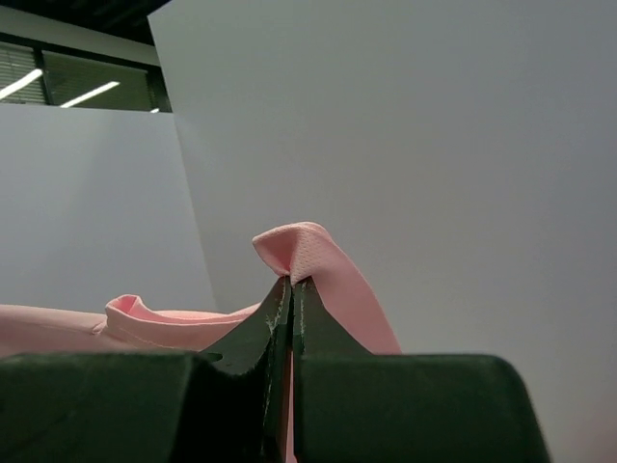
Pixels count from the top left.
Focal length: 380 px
(1) Give me the range from the camera to the point at (208, 112).
Solution: 102.7 cm.
(2) camera to the point at (382, 246) distance pls
Solution: 86.1 cm.
(3) For this image, determine the depth of the point at (246, 237).
Solution: 106.8 cm.
(4) Can you estimate how far the point at (223, 108) is from the point at (246, 237)?
Solution: 35.1 cm.
(5) Give me the direct distance from the point at (208, 112) to the point at (382, 246).
Solution: 58.8 cm.
(6) Is the point at (142, 190) at less than 73 cm from the camera? Yes or no?
Solution: No.
